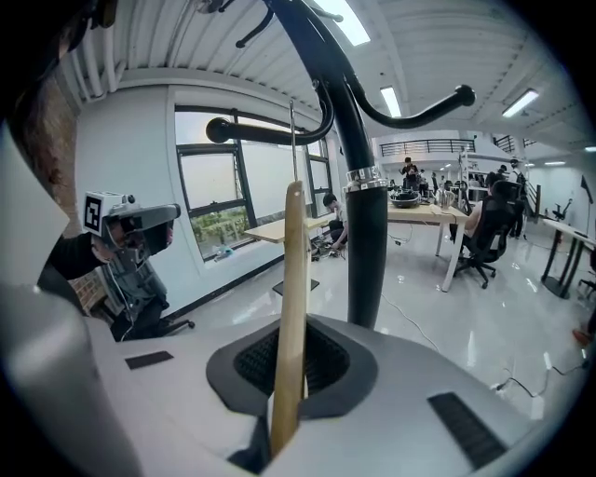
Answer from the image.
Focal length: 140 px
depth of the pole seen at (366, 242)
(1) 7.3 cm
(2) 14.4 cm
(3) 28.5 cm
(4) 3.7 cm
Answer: 2
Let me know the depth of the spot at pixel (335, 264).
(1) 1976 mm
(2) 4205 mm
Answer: 1
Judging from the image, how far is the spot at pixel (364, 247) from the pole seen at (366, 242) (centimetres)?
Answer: 0.6 cm.
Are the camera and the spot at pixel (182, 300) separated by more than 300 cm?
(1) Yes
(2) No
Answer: 2
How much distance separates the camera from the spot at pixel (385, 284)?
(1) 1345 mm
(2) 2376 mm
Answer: 1
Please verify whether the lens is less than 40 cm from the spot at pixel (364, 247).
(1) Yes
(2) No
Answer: 1
